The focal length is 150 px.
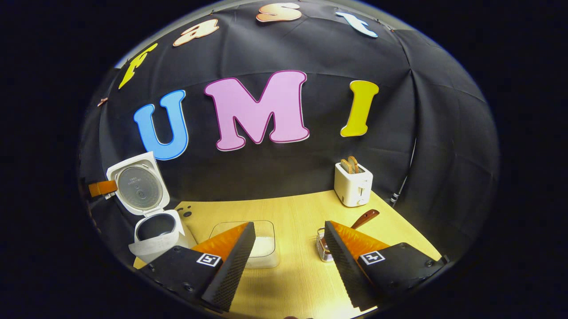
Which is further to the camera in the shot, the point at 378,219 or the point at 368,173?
the point at 368,173

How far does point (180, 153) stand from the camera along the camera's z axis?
18.70 inches

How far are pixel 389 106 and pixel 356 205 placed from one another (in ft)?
1.889

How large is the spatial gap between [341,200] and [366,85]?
611 mm

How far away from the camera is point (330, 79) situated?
438 millimetres

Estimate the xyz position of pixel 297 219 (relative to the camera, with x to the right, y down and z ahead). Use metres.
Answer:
(0.051, 0.261, 0.540)

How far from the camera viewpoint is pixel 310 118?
0.514 m

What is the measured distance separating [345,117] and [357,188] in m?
0.341

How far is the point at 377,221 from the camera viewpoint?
431mm

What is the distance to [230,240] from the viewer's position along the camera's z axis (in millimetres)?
100

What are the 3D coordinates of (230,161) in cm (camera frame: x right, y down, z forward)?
(-22.4, -0.8, 55.7)

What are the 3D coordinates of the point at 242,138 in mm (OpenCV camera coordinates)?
(-154, -107, 497)

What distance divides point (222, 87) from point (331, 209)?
0.697 metres

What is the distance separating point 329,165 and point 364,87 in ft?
1.474

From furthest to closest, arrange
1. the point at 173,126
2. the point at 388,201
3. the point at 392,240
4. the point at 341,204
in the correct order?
the point at 388,201 > the point at 341,204 > the point at 173,126 > the point at 392,240

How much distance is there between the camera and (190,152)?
1.620 feet

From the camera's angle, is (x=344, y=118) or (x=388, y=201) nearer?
(x=344, y=118)

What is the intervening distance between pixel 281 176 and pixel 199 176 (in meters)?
0.385

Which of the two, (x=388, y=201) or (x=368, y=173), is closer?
(x=368, y=173)

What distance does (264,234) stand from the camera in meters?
0.424

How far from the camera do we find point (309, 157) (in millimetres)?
616

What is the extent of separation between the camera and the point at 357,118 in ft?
1.791

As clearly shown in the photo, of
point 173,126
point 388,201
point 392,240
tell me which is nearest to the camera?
point 392,240
